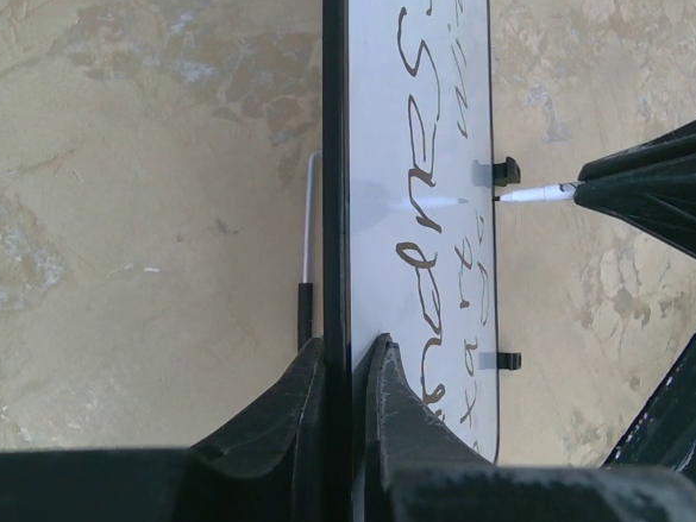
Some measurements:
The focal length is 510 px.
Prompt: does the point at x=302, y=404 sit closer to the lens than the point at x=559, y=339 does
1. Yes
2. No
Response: 1. Yes

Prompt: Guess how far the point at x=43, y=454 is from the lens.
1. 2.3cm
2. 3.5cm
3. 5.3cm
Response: 2. 3.5cm

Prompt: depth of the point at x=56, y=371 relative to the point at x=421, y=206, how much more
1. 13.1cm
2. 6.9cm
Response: 1. 13.1cm

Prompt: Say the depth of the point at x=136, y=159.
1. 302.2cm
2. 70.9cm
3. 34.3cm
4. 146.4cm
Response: 3. 34.3cm

